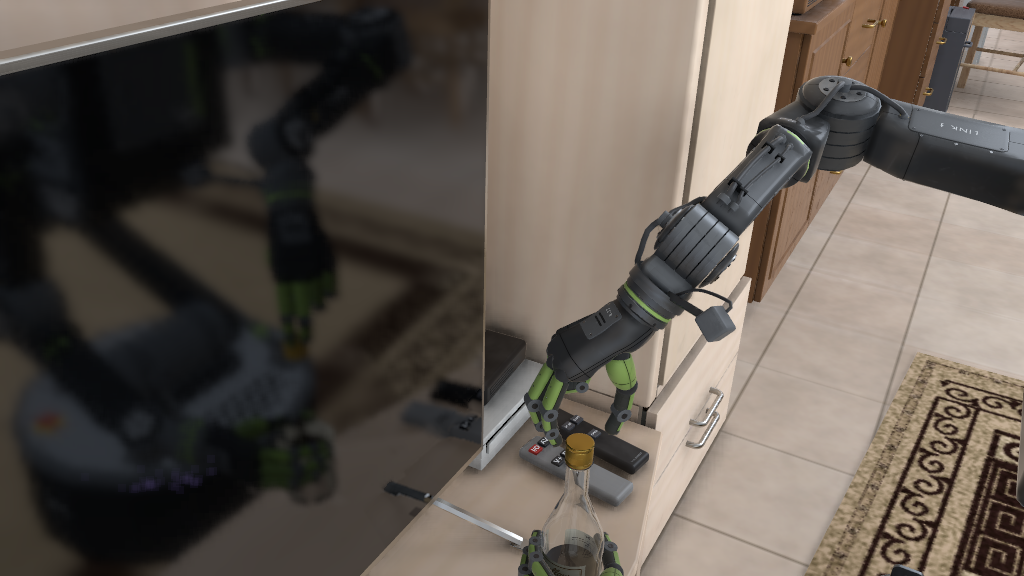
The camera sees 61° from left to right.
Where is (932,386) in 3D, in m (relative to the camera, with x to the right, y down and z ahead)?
(1.005, 0.235, 2.073)

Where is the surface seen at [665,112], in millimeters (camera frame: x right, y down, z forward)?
(199, -228, 1125)

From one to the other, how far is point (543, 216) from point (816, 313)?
4.435ft

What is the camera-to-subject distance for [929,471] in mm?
1802

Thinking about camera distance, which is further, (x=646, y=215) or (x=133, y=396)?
(x=646, y=215)

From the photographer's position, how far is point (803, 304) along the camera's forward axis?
2414mm

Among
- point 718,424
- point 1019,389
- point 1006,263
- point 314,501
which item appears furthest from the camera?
point 1006,263

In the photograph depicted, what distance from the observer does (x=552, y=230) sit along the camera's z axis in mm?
1289

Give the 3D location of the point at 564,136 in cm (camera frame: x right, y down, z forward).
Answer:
(7.3, -21.2, 121.3)

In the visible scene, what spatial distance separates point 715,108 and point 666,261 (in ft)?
1.46

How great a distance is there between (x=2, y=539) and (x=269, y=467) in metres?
0.25

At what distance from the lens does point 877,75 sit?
126.39 inches

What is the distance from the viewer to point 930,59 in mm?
3454

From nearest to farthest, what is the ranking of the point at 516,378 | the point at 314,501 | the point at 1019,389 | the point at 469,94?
the point at 314,501 < the point at 469,94 < the point at 516,378 < the point at 1019,389

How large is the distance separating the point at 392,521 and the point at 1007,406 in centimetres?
163.1

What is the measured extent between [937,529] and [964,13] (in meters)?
2.93

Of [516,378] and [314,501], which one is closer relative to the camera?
[314,501]

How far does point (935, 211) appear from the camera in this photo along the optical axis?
3.02m

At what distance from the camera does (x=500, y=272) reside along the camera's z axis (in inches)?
54.00

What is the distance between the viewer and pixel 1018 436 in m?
1.91

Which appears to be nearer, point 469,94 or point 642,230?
point 469,94

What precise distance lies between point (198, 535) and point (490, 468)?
1.908 feet

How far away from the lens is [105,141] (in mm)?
543
